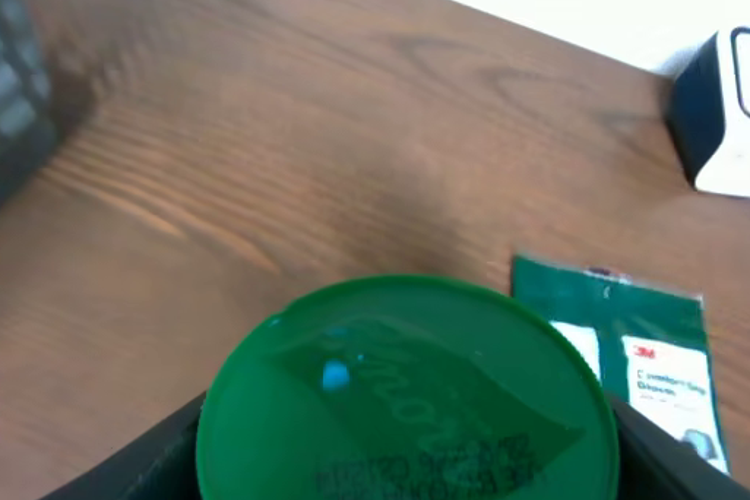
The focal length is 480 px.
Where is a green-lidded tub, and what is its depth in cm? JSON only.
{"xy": [408, 375], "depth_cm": 7.6}
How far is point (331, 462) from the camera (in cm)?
6.6
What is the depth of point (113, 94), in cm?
33.8
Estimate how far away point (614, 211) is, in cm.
37.3
